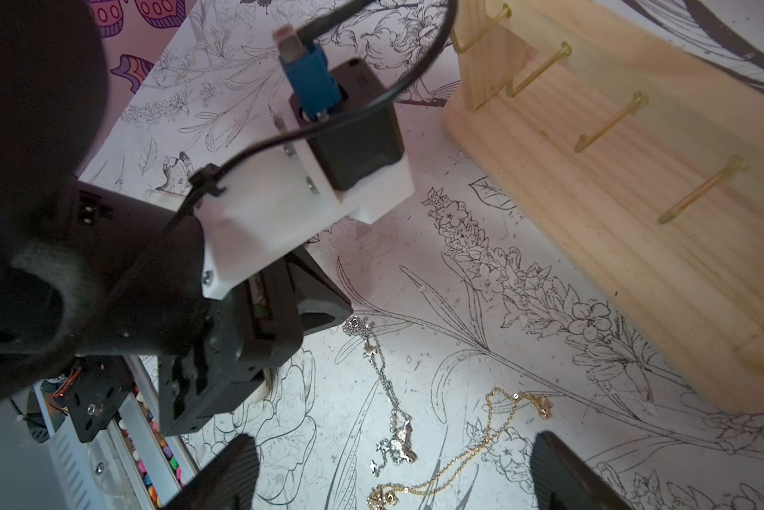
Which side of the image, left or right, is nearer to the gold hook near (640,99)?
Right
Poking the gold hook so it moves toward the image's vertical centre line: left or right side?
Right
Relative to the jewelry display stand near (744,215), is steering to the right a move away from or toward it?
Toward
